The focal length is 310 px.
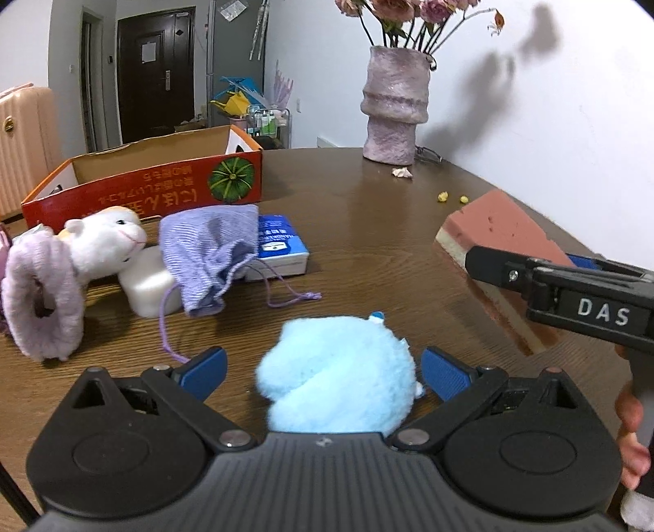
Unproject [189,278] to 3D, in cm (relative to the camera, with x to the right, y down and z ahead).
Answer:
(-8.7, 0.3, 18.2)

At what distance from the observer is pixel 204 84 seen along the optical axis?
3.574m

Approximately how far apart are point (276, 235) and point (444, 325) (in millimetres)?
158

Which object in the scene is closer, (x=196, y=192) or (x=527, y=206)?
(x=196, y=192)

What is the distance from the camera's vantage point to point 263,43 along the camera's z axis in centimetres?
220.6

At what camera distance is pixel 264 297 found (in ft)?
0.769

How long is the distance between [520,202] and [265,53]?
8.994 ft

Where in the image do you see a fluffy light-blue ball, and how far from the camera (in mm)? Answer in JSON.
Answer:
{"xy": [337, 375], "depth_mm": 141}

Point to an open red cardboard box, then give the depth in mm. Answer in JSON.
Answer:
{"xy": [143, 192], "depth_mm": 298}

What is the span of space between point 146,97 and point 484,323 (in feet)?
15.840

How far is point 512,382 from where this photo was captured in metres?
0.082

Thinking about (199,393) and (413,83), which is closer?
(199,393)

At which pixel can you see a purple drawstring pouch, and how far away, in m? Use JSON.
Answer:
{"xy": [209, 254], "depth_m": 0.191}

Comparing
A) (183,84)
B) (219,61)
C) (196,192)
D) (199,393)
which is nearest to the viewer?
(199,393)

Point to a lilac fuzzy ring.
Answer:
[41,303]

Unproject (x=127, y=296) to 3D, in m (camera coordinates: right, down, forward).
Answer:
(-0.152, 0.017, 0.200)

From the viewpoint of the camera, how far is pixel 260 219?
281mm

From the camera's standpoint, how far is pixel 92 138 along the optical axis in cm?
248.0

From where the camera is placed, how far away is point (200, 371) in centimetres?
10.8

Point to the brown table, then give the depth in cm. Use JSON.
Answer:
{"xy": [388, 246], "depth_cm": 31.1}

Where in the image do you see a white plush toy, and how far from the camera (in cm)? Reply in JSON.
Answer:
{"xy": [106, 242], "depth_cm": 16.7}

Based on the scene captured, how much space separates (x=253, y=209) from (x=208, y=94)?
110.83 inches

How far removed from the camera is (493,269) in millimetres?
136
